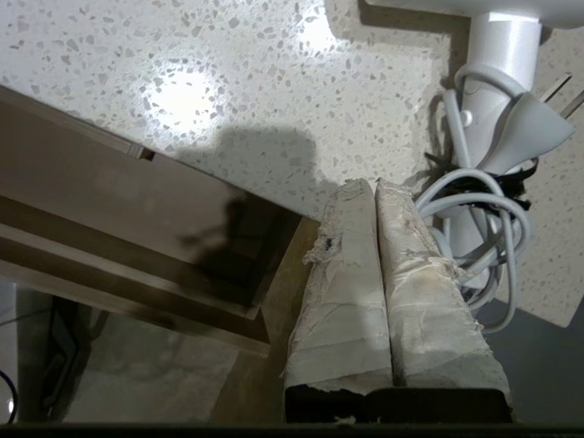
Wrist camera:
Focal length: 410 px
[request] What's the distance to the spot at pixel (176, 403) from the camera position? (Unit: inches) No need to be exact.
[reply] The camera is 45 in from the spot at pixel (176, 403).
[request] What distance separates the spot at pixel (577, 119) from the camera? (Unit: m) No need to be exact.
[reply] Maybe 0.24 m.
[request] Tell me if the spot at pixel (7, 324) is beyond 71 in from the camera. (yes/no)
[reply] No
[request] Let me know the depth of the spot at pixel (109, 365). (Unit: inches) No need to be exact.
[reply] It's roughly 43 in from the lens.
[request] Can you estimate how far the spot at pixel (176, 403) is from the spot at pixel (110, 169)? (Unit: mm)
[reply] I'd say 738 mm.
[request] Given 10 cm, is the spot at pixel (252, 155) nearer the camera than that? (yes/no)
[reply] No
